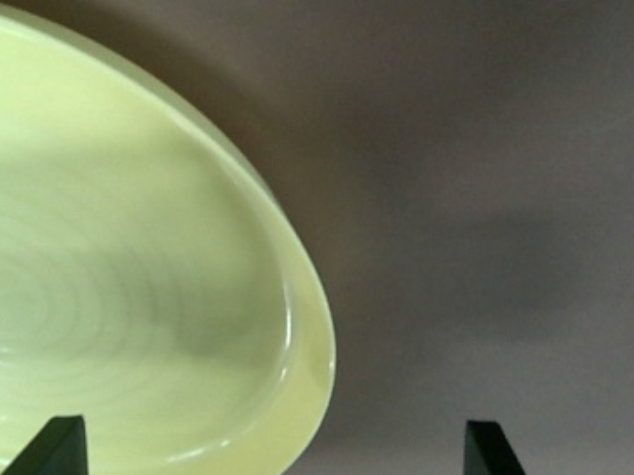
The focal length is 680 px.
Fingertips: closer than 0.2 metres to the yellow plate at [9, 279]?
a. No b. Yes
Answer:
b
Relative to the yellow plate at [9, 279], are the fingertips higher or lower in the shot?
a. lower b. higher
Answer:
a
